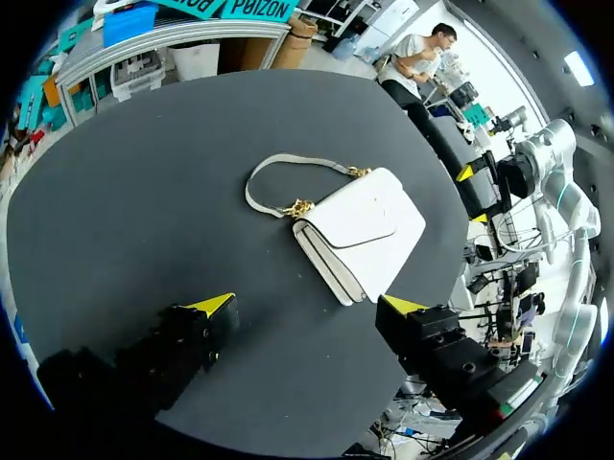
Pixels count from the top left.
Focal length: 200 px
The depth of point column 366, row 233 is 10 inches.
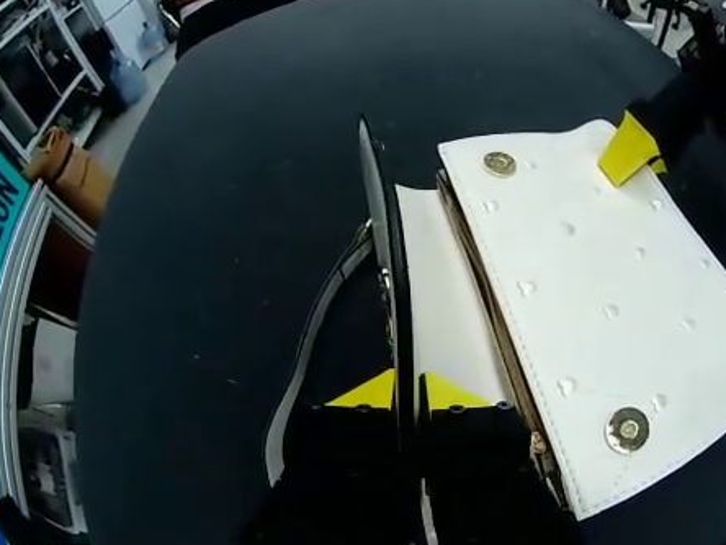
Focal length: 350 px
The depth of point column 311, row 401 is 7 inches.
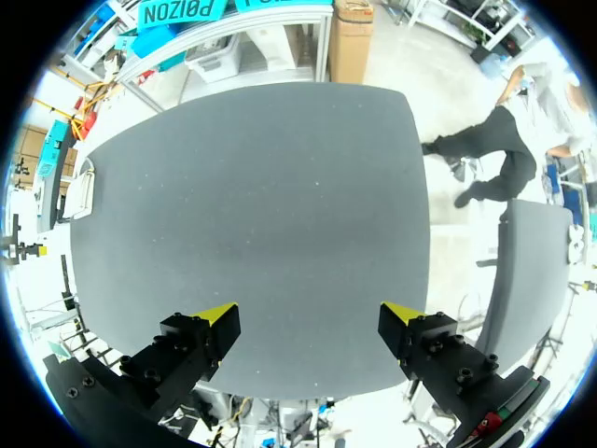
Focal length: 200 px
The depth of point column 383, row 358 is 13 inches.
